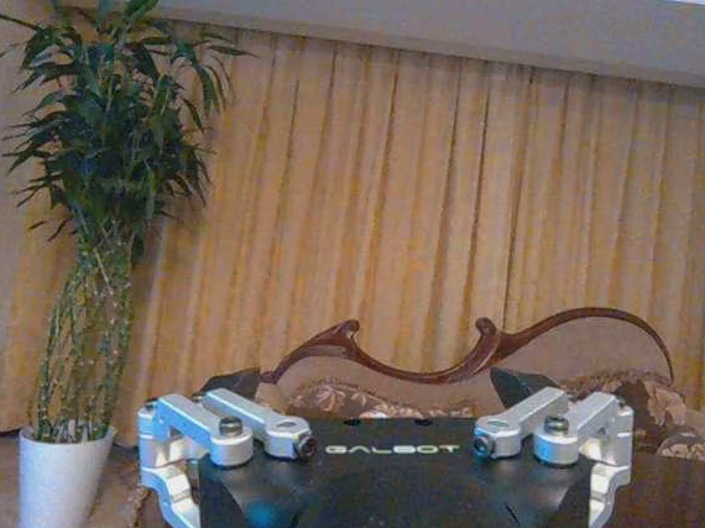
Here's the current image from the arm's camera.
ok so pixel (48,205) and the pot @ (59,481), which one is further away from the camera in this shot Pixel (48,205) is the farther one.
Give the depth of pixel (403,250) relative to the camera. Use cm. I'd say 257.6 centimetres.
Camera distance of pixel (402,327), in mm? About 2560 millimetres.
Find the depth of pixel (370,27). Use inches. I'd say 93.7 inches.
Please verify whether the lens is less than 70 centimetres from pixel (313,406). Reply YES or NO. NO
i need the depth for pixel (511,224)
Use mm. Maybe 2591 millimetres.
